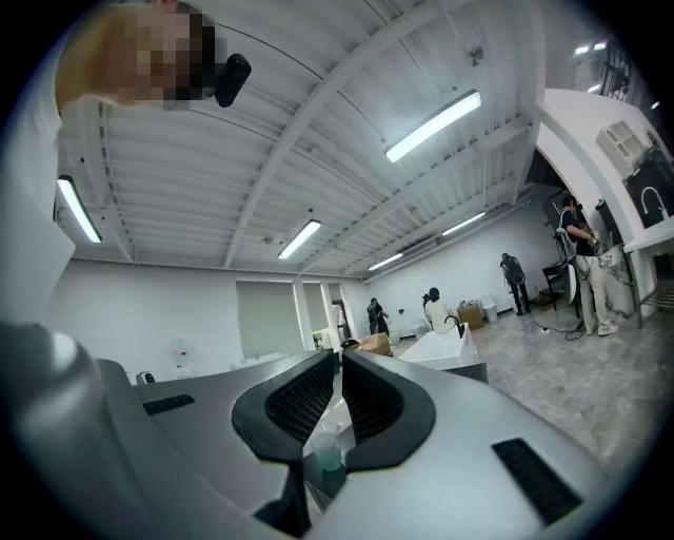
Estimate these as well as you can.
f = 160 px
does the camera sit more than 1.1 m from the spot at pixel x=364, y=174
yes
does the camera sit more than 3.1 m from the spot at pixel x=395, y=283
yes
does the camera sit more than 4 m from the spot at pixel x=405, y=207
no
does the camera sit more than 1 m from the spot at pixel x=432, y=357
yes
